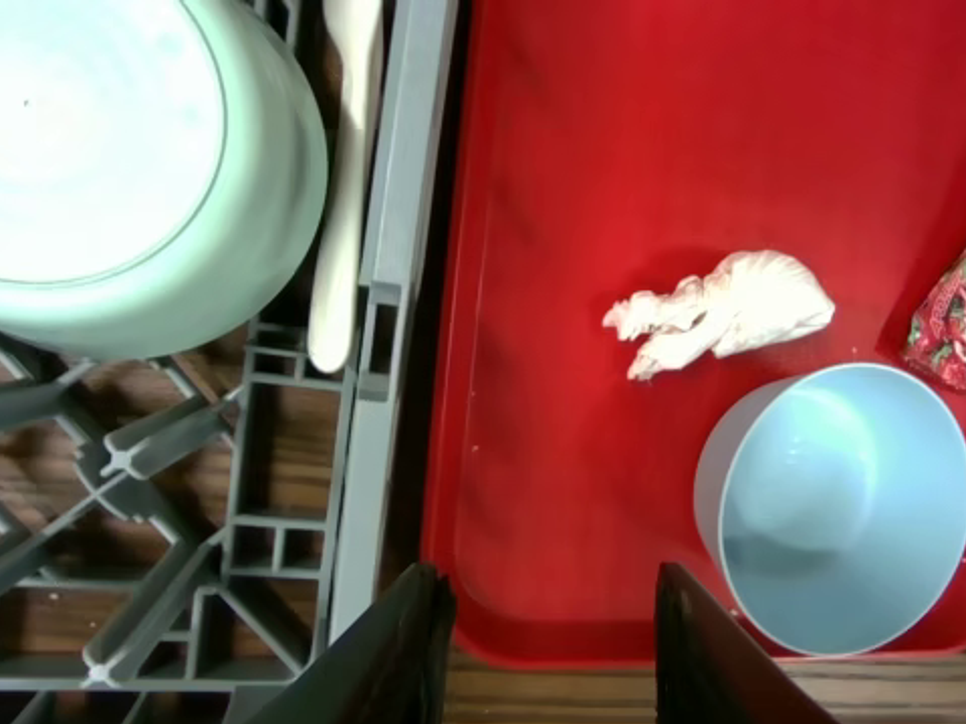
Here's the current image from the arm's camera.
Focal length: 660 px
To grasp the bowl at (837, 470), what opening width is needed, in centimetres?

The bowl at (837, 470): about 11.4 cm.

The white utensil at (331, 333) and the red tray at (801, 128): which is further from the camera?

My answer is the red tray.

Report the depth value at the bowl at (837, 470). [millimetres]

Somewhere near 308 mm.

